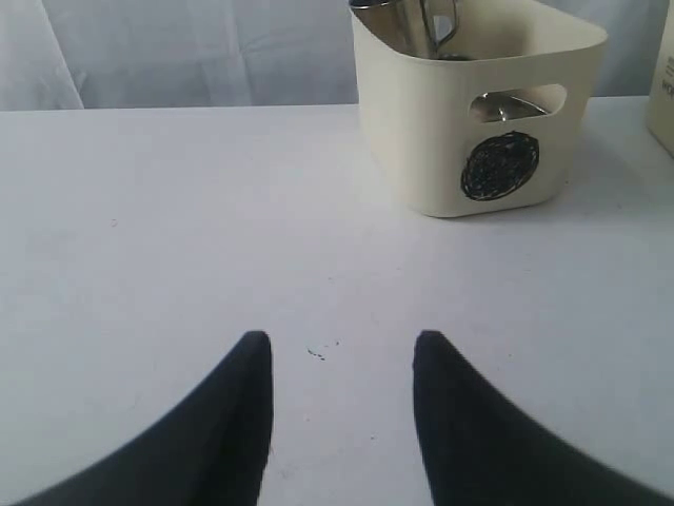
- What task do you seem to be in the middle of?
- It may be a tidying or sorting task with the bin, but nothing is in your gripper, so the exact job isn't clear.
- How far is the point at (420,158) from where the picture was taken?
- 16.6 inches
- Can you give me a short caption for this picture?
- Open gripper fingers face a white tabletop with a cream bin near the far edge.
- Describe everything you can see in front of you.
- Two dark gripper fingers reach in from the bottom over a mostly bare white table with a few small dark marks. Toward the back stands a cream bin with a cut-out handle and a dark oval patch, holding a shiny metal vessel with a handle. Part of another cream object shows at the right edge, and a greyish backdrop lies behind the table.
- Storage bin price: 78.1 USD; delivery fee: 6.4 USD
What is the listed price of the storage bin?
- 78.1 USD
